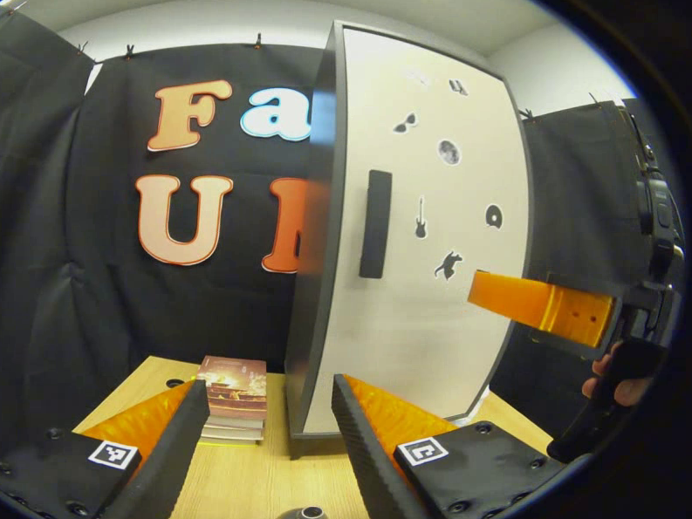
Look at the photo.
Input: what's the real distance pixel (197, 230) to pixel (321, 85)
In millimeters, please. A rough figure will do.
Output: 601 mm.
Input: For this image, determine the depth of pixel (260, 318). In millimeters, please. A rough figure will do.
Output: 833 mm.
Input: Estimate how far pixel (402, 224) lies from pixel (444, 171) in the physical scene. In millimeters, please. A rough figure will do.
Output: 124 mm.
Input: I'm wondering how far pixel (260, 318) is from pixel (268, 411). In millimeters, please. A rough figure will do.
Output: 337 mm.
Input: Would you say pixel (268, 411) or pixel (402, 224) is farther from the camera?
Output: Pixel (268, 411).
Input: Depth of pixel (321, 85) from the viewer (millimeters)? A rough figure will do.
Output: 495 mm.
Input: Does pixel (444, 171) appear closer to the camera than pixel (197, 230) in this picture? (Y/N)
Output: Y.
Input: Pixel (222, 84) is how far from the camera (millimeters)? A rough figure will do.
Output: 754 mm.
